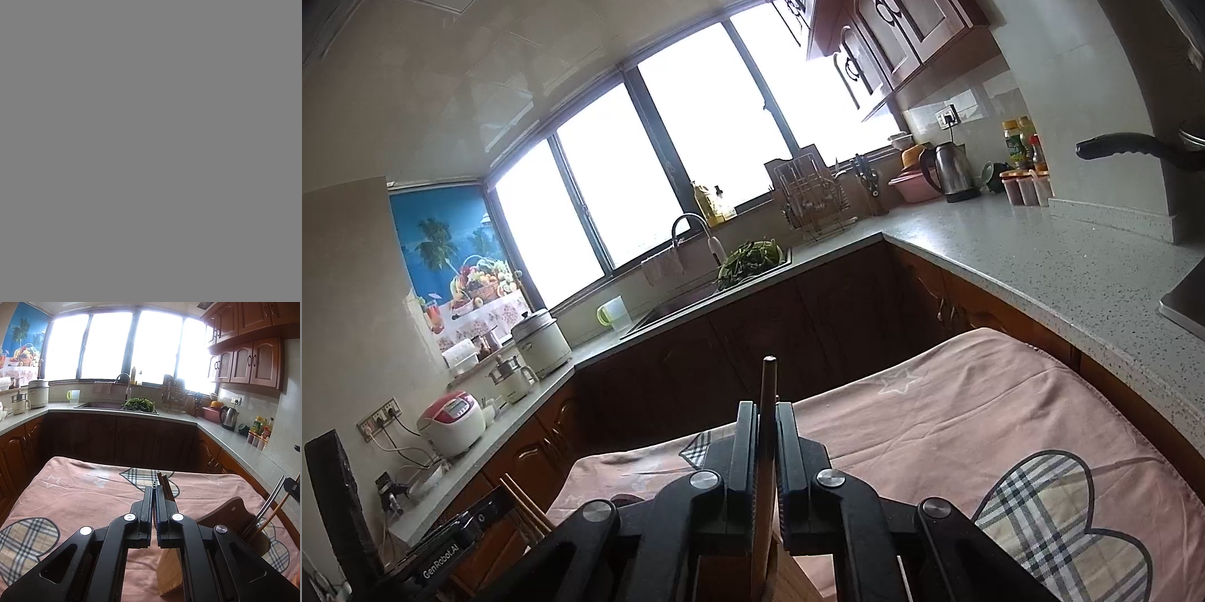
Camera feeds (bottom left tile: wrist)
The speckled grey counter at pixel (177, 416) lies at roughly 135.9 centimetres from the camera.
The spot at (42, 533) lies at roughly 20.4 centimetres from the camera.
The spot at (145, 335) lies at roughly 146.9 centimetres from the camera.
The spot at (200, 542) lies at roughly 5.6 centimetres from the camera.
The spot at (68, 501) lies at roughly 31.2 centimetres from the camera.
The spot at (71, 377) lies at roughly 161.3 centimetres from the camera.
